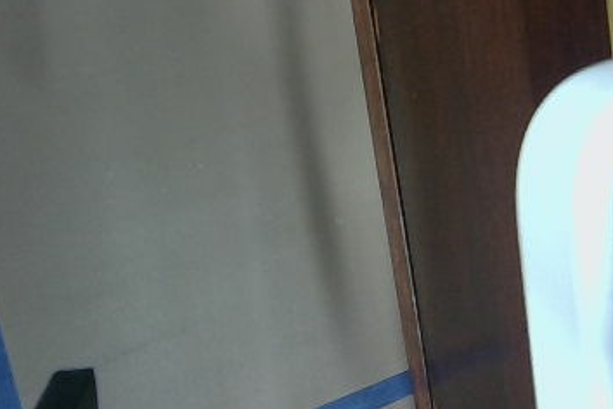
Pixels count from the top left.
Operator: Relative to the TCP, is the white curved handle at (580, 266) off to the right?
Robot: Yes
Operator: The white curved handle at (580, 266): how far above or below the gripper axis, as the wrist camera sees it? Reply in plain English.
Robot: Just 3.4cm up.
